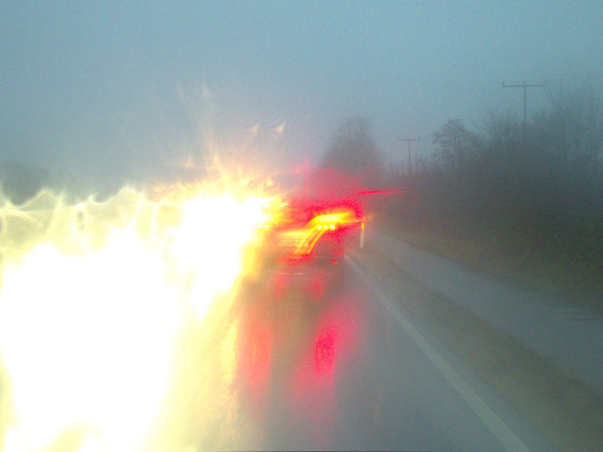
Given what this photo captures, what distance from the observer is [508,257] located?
37.1 m

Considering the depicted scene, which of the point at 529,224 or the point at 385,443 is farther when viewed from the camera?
the point at 529,224

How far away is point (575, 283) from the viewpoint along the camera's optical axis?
1042 inches

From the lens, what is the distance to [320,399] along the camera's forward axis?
21.1 meters

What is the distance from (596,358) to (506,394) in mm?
3377

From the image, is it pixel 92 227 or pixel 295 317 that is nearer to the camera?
pixel 295 317

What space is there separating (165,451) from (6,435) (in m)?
1.38

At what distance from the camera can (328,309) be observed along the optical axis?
21.2 m

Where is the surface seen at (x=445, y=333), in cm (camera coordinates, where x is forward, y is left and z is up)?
(1568, -175, -129)

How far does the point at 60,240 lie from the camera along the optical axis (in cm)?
2516

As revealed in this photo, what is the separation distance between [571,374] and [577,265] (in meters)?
15.5

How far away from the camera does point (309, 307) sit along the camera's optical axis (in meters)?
21.2

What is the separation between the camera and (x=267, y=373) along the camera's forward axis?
21.1m

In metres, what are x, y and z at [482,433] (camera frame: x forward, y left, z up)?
(8.50, -1.19, -1.36)

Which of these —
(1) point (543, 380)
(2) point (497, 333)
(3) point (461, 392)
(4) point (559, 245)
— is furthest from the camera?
(4) point (559, 245)

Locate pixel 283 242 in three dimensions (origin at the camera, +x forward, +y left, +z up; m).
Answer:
(21.02, 0.30, -0.27)

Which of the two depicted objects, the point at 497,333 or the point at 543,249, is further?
the point at 543,249

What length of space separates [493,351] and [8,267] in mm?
28641

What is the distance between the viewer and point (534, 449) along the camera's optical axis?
26.1 ft

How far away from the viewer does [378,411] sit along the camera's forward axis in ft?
31.7

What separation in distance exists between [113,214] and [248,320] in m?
5.17

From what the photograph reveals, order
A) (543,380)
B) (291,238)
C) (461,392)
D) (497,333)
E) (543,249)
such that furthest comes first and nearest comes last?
(543,249)
(291,238)
(497,333)
(543,380)
(461,392)

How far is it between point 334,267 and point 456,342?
21.3 feet
